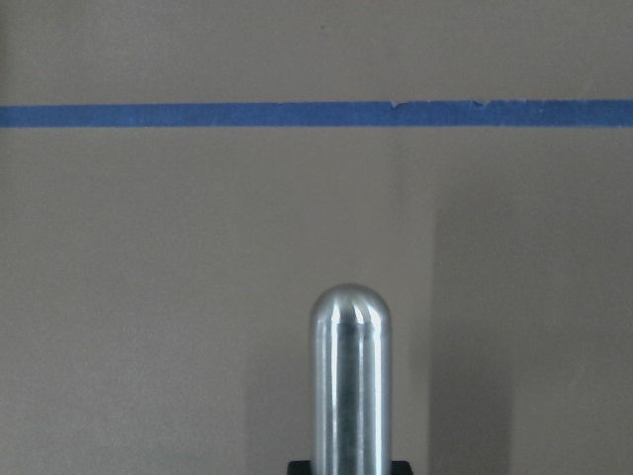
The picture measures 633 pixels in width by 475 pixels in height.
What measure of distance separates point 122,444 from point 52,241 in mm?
102

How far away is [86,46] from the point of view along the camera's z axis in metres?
0.20

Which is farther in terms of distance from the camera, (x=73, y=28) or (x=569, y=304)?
(x=73, y=28)

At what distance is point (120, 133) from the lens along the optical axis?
0.671ft

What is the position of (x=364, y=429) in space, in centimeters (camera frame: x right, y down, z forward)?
(1.4, 5.4, 13.2)

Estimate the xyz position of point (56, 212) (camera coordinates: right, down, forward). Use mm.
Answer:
(-121, -13, 214)

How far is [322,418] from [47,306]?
0.16 meters

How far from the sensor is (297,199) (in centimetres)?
19.2

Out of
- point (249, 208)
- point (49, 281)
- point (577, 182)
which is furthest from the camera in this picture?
point (49, 281)

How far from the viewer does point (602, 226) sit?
0.563 ft

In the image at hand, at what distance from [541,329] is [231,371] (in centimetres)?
13.0

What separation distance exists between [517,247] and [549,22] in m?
0.08

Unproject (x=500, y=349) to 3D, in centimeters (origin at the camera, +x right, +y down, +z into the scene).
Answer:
(7.3, 4.3, 18.2)

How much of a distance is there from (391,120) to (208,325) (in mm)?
118

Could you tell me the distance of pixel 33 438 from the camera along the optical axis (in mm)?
229

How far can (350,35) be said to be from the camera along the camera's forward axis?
0.598 ft

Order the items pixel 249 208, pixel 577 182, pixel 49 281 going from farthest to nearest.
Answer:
pixel 49 281
pixel 249 208
pixel 577 182

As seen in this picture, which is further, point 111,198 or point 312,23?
point 111,198

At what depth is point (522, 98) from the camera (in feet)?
0.57

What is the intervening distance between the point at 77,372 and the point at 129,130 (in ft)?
0.39

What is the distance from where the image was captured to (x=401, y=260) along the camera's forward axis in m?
0.19

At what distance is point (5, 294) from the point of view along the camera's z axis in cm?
22.4

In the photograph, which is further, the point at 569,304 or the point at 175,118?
the point at 175,118
